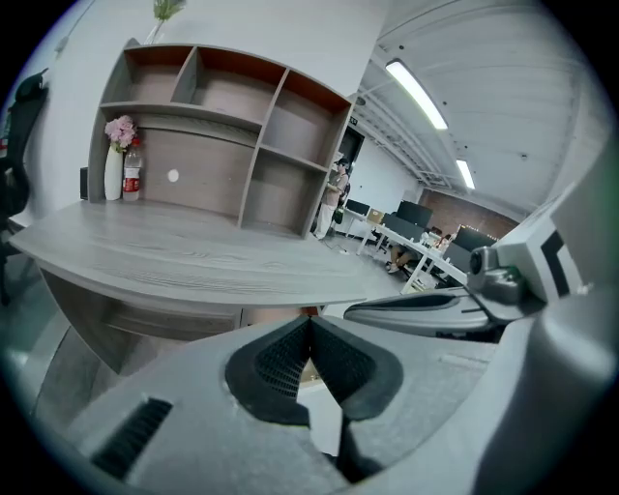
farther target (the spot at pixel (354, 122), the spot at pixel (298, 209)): the spot at pixel (354, 122)
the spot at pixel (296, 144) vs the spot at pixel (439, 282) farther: the spot at pixel (439, 282)
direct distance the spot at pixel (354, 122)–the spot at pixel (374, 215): 6.4 feet
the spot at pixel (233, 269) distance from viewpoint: 0.9 feet
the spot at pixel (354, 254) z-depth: 9.3 feet
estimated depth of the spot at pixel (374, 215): 8.6 feet
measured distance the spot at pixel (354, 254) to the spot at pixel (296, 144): 8.5 feet
